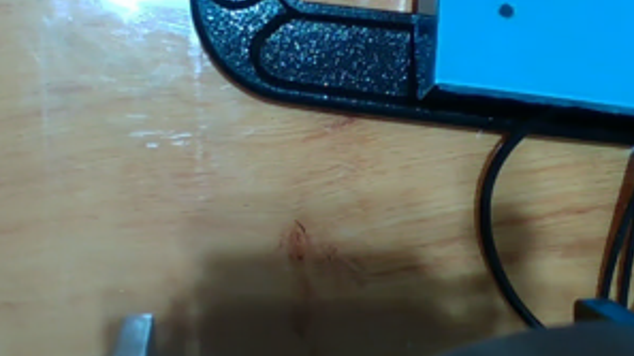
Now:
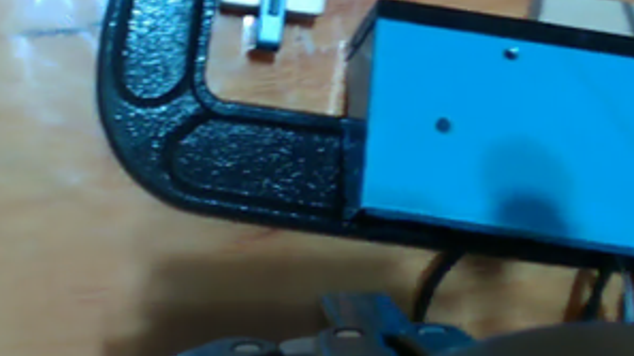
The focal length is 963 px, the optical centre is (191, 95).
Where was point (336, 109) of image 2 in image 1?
[406, 7]
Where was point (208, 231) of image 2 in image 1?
[292, 121]
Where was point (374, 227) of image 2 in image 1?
[444, 109]
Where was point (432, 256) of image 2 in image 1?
[495, 141]
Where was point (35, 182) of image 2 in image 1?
[136, 80]
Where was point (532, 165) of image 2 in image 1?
[586, 43]
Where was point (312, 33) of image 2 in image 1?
out of view
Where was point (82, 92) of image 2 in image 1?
out of view
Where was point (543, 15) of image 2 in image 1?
out of view
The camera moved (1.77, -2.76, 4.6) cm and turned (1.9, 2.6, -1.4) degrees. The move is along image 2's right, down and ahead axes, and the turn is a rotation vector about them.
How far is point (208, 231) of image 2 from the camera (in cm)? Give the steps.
Match in image 1: (292, 121)
Lens distortion: small
With the camera's turn undone = (292, 121) rotated by (-1.9, -2.6, 1.4) degrees = (247, 155)
Shift in y = 155 - 231 = -76 px
Pixels from centre = 155 - 95 = 60 px
Depth = (focal length * move down - pixels from centre * move ahead) / shift = (963 * (-2.76) - 60 * 4.6) / (-76) = (-2657.88 - 276) / (-76) = -2933.88 / (-76) = 38.6 cm
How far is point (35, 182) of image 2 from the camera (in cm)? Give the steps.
Match in image 1: (136, 80)
Lens distortion: small
With the camera's turn undone = (136, 80) rotated by (-1.9, -2.6, 1.4) degrees = (92, 110)
Shift in y = 110 - 182 = -72 px
Pixels from centre = 110 - 95 = 15 px
Depth = (focal length * move down - pixels from centre * move ahead) / shift = (963 * (-2.76) - 15 * 4.6) / (-72) = (-2657.88 - 69) / (-72) = -2726.88 / (-72) = 37.9 cm
